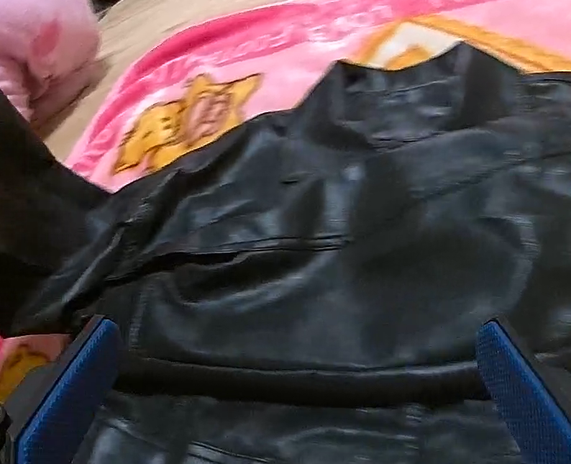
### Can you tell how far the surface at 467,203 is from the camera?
227 millimetres

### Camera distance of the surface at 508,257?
193 millimetres

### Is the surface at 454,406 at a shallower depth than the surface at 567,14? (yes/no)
Yes

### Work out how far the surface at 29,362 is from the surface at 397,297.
301 millimetres

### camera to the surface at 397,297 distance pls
211 millimetres

